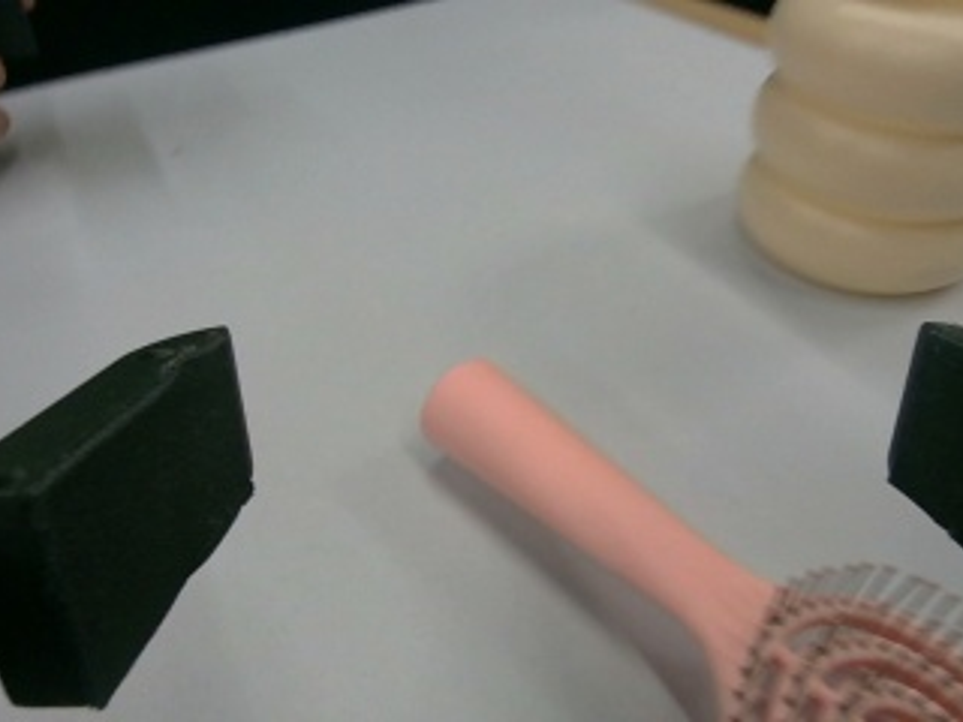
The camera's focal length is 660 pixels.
Operator: the pink handle, width
A. 0.021 meters B. 0.032 meters
Robot: A
Operator: If you measured the pink handle with a tape, what would you get along its longest side?
A. 0.072 meters B. 0.102 meters
Robot: B
Operator: Give me the direct distance from the pink handle @ 495,428 to the hairbrush @ 844,645.
A. 0.096 meters B. 0.205 meters
Robot: A
Operator: In terms of distance to the camera, which is greater: the pink handle or the hairbrush @ 844,645?
A. the pink handle B. the hairbrush
Robot: A
